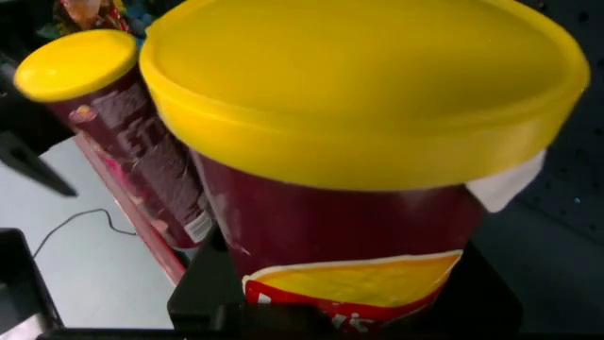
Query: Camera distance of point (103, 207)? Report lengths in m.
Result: 1.473
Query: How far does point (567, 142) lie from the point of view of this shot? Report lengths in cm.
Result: 25.6
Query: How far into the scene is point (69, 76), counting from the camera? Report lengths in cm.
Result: 15.9
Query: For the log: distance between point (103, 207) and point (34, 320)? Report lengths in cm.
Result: 116.8
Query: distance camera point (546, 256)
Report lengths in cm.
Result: 27.7
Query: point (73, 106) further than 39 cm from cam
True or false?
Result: false
